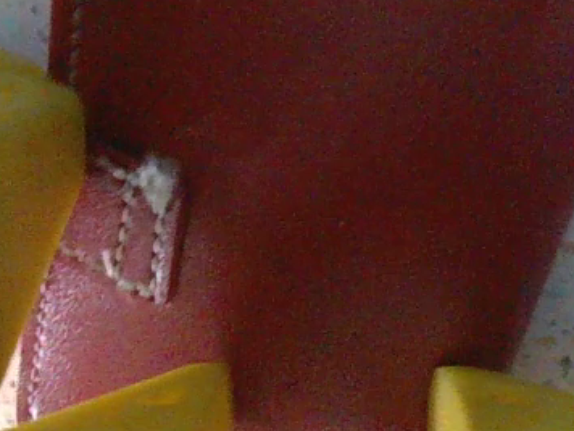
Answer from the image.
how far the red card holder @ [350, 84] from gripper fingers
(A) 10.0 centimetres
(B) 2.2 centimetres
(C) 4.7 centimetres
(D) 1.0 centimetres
(C) 4.7 centimetres
